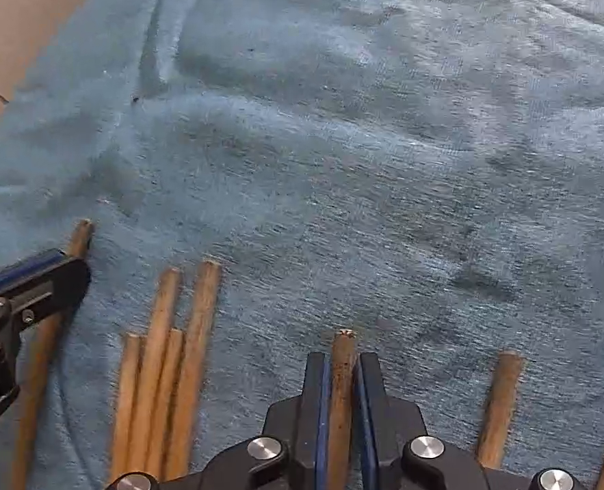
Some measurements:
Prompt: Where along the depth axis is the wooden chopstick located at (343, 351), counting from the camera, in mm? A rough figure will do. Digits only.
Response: 125

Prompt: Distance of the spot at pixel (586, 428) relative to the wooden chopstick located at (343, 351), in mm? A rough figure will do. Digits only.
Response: 82

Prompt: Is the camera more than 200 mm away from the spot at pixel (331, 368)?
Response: No

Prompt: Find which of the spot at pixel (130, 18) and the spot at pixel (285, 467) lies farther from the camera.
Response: spot at pixel (130, 18)

